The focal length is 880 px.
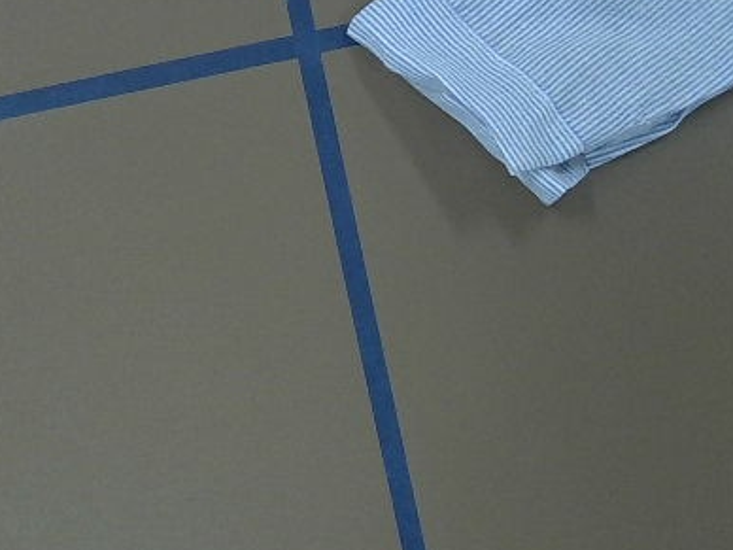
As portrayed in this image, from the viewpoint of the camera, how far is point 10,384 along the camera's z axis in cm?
38.0

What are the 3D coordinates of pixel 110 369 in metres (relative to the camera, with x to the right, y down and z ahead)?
(-0.110, 0.041, 0.380)

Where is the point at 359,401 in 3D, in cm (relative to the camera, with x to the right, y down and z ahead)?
(-0.3, 5.5, 38.5)

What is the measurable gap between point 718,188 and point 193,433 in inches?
9.88

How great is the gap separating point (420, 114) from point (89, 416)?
19.4 centimetres

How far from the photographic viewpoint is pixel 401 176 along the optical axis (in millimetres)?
379

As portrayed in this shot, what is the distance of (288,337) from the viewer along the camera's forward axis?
1.252 feet

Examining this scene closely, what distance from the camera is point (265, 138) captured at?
375 millimetres

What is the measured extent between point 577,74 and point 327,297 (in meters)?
0.142

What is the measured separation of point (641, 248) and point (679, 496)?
11.0 cm

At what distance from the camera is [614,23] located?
1.222ft

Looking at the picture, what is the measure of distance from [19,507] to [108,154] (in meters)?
0.158

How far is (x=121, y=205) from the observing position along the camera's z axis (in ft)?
1.231

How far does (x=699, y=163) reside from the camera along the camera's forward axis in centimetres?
38.1

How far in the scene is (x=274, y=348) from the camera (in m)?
0.382

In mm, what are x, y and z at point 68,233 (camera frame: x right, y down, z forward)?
(-128, -18, 375)

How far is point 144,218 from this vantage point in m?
0.376

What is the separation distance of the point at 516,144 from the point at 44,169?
201 mm
